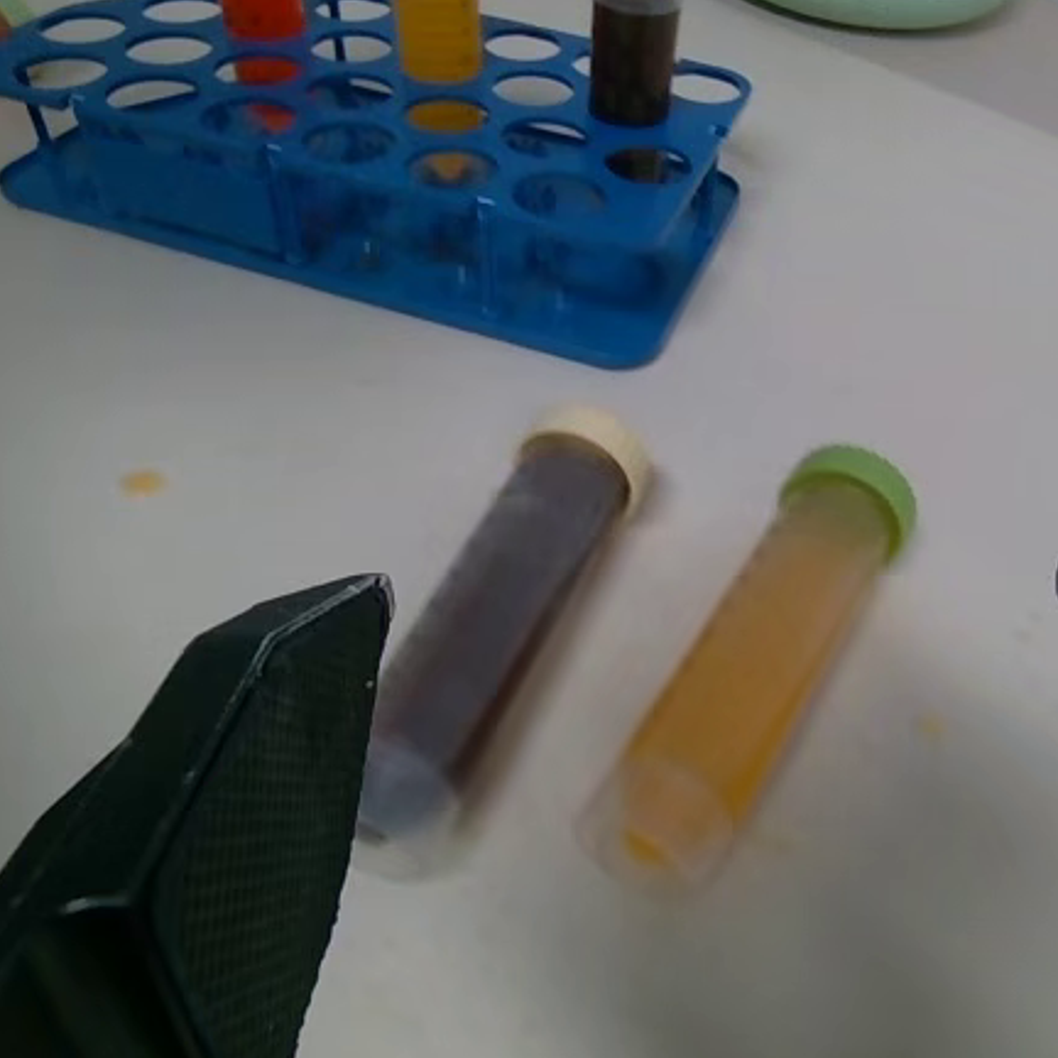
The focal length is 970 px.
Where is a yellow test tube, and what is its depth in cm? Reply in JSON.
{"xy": [684, 787], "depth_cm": 19.4}
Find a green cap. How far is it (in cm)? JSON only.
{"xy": [853, 464], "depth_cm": 24.5}
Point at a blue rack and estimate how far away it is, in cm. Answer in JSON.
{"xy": [510, 228], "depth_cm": 29.6}
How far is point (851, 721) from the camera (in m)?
0.222
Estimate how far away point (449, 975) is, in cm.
17.7
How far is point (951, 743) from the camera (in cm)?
21.8
